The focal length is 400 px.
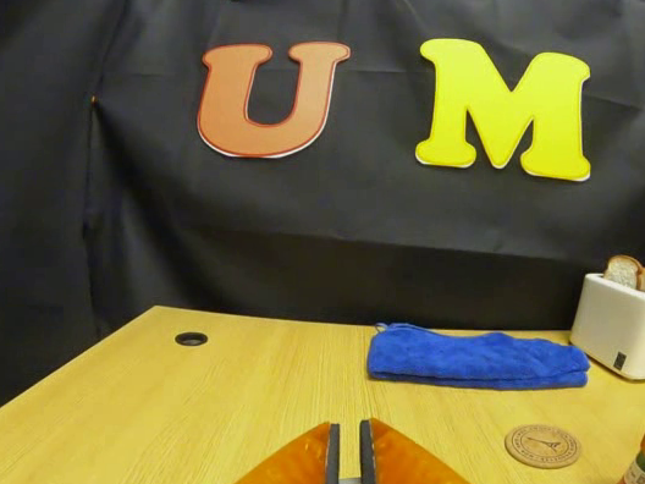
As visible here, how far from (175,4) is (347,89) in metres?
0.538

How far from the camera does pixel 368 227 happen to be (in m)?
0.685

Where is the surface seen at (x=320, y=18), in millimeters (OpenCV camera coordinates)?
(-14, -548, 716)

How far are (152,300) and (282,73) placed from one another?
60.2 cm

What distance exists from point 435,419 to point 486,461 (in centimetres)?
9.5

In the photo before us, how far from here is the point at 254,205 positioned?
2.342ft

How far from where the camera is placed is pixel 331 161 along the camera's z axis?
0.700 m

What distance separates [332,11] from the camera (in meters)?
0.711

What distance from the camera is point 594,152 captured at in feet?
1.986

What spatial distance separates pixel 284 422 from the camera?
0.382 metres

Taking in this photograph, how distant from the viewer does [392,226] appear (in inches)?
26.72

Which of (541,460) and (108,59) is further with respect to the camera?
(108,59)

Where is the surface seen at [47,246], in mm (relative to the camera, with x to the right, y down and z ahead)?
(-572, 0, 661)

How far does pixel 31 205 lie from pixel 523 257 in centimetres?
96.3

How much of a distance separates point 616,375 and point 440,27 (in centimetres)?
80.6

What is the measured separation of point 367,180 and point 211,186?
29.5 cm

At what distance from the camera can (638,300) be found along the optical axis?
44.7 centimetres

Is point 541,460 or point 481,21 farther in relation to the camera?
point 481,21

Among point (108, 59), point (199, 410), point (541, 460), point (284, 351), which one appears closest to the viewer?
point (541, 460)

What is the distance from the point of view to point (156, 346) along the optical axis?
548 millimetres

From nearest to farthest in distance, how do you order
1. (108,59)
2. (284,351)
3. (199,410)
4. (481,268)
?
(199,410), (284,351), (481,268), (108,59)

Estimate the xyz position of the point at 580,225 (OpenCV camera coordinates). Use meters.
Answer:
(0.484, -0.043, 0.619)

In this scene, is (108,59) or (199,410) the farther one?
(108,59)
